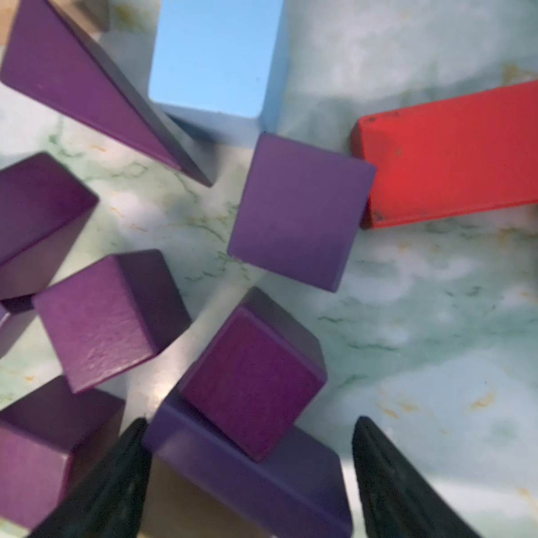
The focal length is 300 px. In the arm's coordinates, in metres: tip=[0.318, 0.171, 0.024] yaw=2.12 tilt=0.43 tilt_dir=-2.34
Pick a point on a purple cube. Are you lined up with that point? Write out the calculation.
Purple cube: pixel (253, 381)
Going straight down, the gripper lands at: (245, 434)
Gap right in the image ≈ 0.004 m
Gap up in the image ≈ 0.021 m
Image right, in the arm's axes = (cos(yaw), sin(yaw)) = (cos(2.12), sin(2.12)) = (-0.522, 0.853)
Image up, in the arm's axes = (-sin(yaw), cos(yaw)) = (-0.853, -0.522)
Move = gap right × image right + gap up × image up = 0.004 × (-0.522, 0.853) + 0.021 × (-0.853, -0.522) = (-0.020, -0.008) m
Goal = tip + move = (0.318, 0.171) + (-0.020, -0.008) = (0.298, 0.163) m
Distance to move = √((-0.020)² + (-0.008)²) = 0.022 m
Lined up (within 0.02 m)? 0.022 ≥ 0.02, so no
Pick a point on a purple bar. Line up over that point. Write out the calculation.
Purple bar: pixel (262, 480)
Going straight down, the gripper lands at: (245, 434)
Gap right in the image ≈ 0.006 m
Gap up in the image ≈ -0.004 m
Image right, in the arm's axes = (cos(yaw), sin(yaw)) = (cos(2.12), sin(2.12)) = (-0.522, 0.853)
Image up, in the arm's axes = (-sin(yaw), cos(yaw)) = (-0.853, -0.522)
Move = gap right × image right + gap up × image up = 0.006 × (-0.522, 0.853) + (-0.004) × (-0.853, -0.522) = (0.000, 0.007) m
Goal = tip + move = (0.318, 0.171) + (0.000, 0.007) = (0.318, 0.178) m
Distance to move = √(0.000² + 0.007²) = 0.007 m
Lined up already (within 0.02 m)? 0.007 < 0.02, so yes
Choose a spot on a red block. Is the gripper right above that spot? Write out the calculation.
Red block: pixel (486, 149)
Going straight down, the gripper lands at: (245, 434)
Gap right in the image ≈ 0.067 m
Gap up in the image ≈ 0.081 m
Image right, in the arm's axes = (cos(yaw), sin(yaw)) = (cos(2.12), sin(2.12)) = (-0.522, 0.853)
Image up, in the arm's axes = (-sin(yaw), cos(yaw)) = (-0.853, -0.522)
Move = gap right × image right + gap up × image up = 0.067 × (-0.522, 0.853) + 0.081 × (-0.853, -0.522) = (-0.104, 0.015) m
Goal = tip + move = (0.318, 0.171) + (-0.104, 0.015) = (0.214, 0.186) m
Distance to move = √((-0.104)² + 0.015²) = 0.105 m
Lined up (within 0.02 m)? 0.105 ≥ 0.02, so no
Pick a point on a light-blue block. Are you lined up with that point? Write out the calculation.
Light-blue block: pixel (216, 56)
Going straight down, the gripper lands at: (245, 434)
Gap right in the image ≈ -0.006 m
Gap up in the image ≈ 0.100 m
Image right, in the arm's axes = (cos(yaw), sin(yaw)) = (cos(2.12), sin(2.12)) = (-0.522, 0.853)
Image up, in the arm's axes = (-sin(yaw), cos(yaw)) = (-0.853, -0.522)
Move = gap right × image right + gap up × image up = -0.006 × (-0.522, 0.853) + 0.100 × (-0.853, -0.522) = (-0.082, -0.057) m
Goal = tip + move = (0.318, 0.171) + (-0.082, -0.057) = (0.236, 0.114) m
Distance to move = √((-0.082)² + (-0.057)²) = 0.100 m
Lined up (within 0.02 m)? 0.100 ≥ 0.02, so no
